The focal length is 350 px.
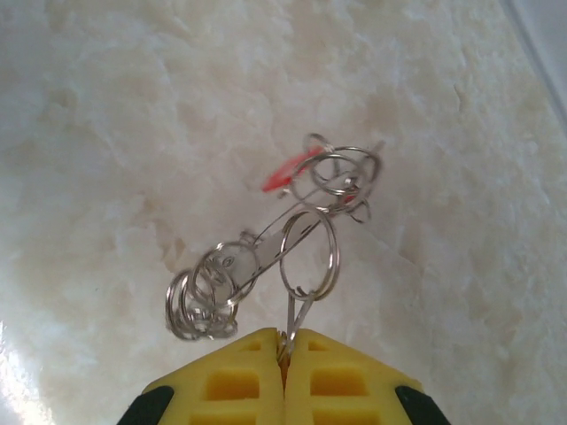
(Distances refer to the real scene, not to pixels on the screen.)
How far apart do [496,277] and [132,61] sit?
1.250 feet

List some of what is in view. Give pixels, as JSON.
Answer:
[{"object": "keyring", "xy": [266, 252]}]

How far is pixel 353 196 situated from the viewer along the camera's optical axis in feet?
0.999

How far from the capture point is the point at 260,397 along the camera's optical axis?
2.40 inches

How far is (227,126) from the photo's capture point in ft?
0.914

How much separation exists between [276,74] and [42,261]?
0.226m

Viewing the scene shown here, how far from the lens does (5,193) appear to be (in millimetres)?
230

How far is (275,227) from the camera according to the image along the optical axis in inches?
11.11

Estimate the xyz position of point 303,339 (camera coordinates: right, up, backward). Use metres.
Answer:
(0.005, -0.030, -0.083)

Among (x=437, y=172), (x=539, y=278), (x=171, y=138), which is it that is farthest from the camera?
(x=539, y=278)

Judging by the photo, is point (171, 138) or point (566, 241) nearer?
point (171, 138)

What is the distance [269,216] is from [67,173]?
149mm

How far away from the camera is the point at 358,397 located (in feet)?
0.199

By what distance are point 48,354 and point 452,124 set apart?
390mm

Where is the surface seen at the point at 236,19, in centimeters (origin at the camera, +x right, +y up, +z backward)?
(-3.9, 16.5, -29.0)

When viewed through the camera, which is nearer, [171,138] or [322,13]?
[171,138]

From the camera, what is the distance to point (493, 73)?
368mm

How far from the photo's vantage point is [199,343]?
25.7 centimetres
